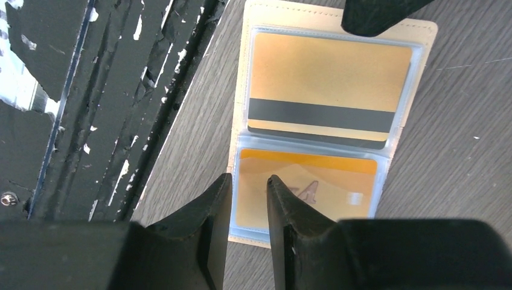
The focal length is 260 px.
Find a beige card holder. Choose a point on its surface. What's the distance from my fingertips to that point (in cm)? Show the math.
Where the fingertips would meet: pixel (247, 180), depth ~ 14.9 cm
Beige card holder: pixel (276, 14), depth ~ 14.7 cm
Forward = object depth - fingertip depth = 14.7 - 14.9 = -0.2 cm
Right of the fingertips ~ 1.6 cm
Down from the fingertips ~ -9.4 cm
Straight-line distance = sqrt(forward**2 + right**2 + down**2) = sqrt((-0.2)**2 + 1.6**2 + (-9.4)**2) = 9.5 cm
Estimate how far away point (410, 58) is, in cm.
13.9
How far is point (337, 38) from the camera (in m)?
0.145
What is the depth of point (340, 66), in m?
0.147
